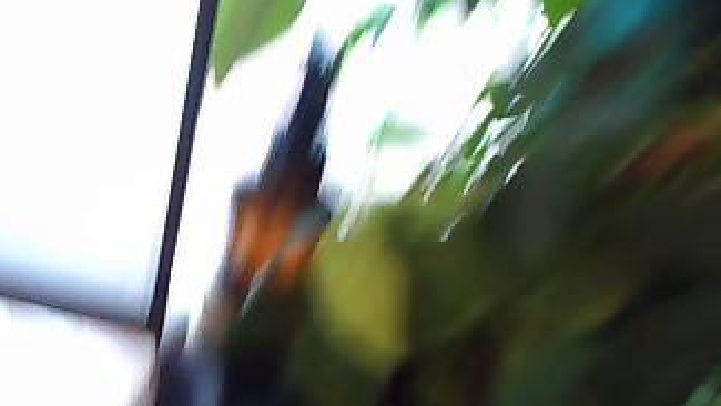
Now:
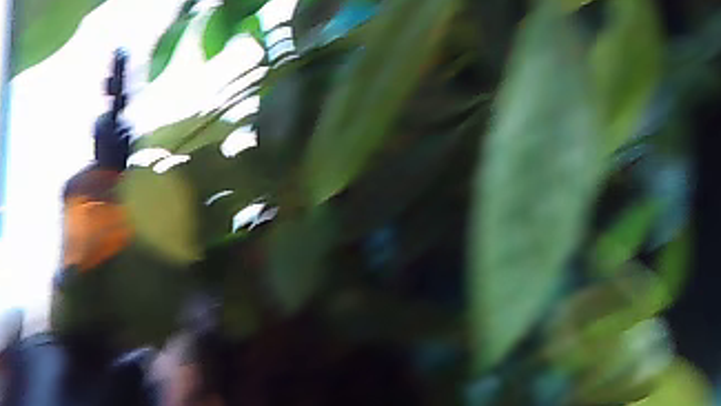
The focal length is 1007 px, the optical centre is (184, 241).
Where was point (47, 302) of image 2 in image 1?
[204, 314]
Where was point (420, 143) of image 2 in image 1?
[719, 290]
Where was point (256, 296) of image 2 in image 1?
[456, 383]
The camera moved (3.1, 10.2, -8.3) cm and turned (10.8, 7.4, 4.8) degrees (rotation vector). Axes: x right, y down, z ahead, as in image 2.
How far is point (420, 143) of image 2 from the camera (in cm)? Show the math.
Same point in image 1: (719, 290)
Lens distortion: small
Without the rotation = (719, 290) rotated by (-10.8, -7.4, -4.8) degrees = (582, 437)
Disparity in y = 437 - 143 = 294 px
Pixels from centre = 437 - 241 = 196 px
Depth = (focal length * move down - pixels from centre * move ahead) / disparity = (1007 * 10.2 - 196 * (-8.3)) / 294 = (10271.4 - (-1626.8)) / 294 = 11898.2 / 294 = 40.5 cm
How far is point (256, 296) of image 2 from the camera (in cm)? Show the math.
Same point in image 1: (456, 383)
Lens distortion: small
Without the rotation = (456, 383) rotated by (-10.8, -7.4, -4.8) degrees = (348, 559)
Disparity in y = 559 - 296 = 263 px
Pixels from centre = 559 - 241 = 318 px
Depth = (focal length * move down - pixels from centre * move ahead) / disparity = (1007 * 10.2 - 318 * (-8.3)) / 263 = (10271.4 - (-2639.4)) / 263 = 12910.8 / 263 = 49.1 cm
